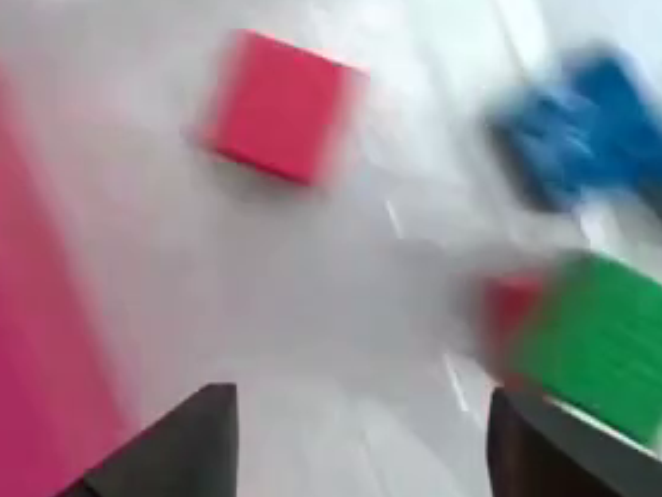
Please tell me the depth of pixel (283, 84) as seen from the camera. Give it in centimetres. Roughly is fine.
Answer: 19 cm
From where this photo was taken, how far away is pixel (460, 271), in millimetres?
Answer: 221 mm
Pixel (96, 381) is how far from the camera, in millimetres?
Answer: 203 mm
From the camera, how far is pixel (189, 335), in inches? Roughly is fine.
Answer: 9 in
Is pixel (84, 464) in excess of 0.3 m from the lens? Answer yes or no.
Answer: no
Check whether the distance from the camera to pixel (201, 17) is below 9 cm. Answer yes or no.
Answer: no
